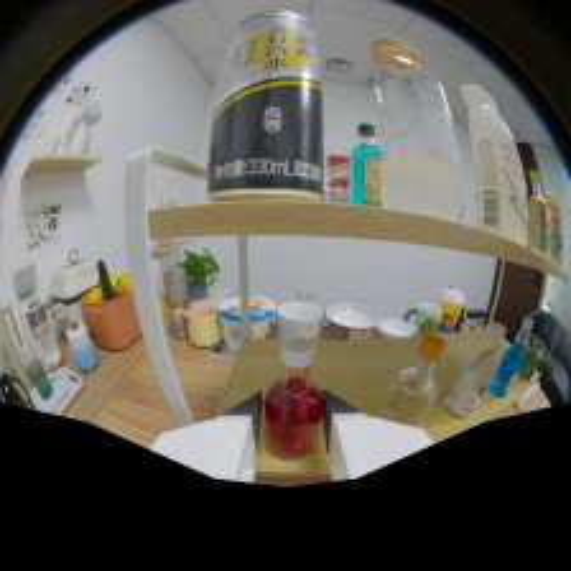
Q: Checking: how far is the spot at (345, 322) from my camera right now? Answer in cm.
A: about 56.9 cm
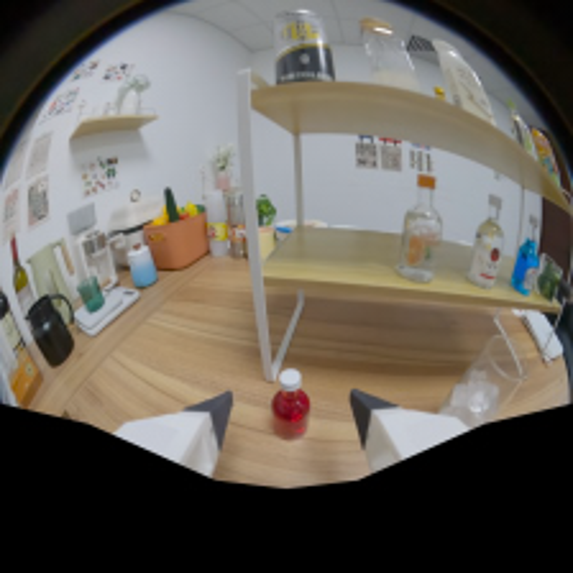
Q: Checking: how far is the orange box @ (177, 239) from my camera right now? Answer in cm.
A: about 58.0 cm
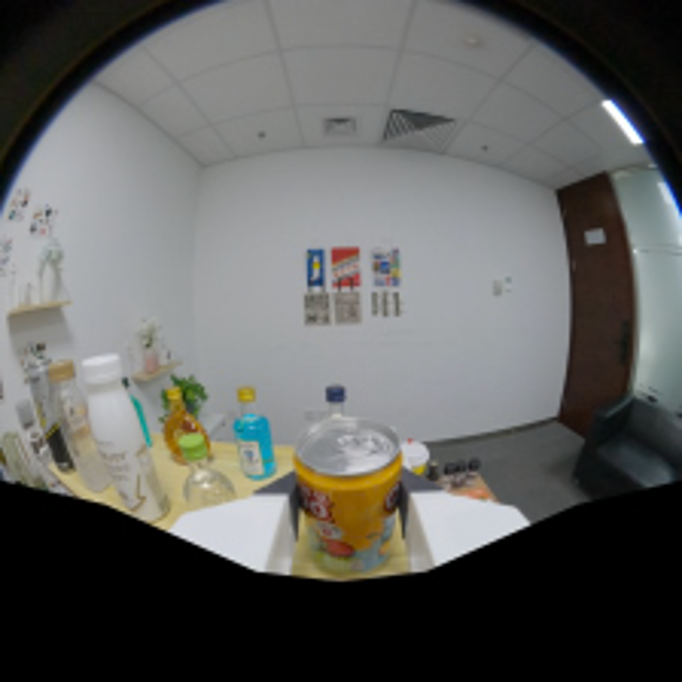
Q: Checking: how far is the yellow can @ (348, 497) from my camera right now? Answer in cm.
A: about 9.2 cm
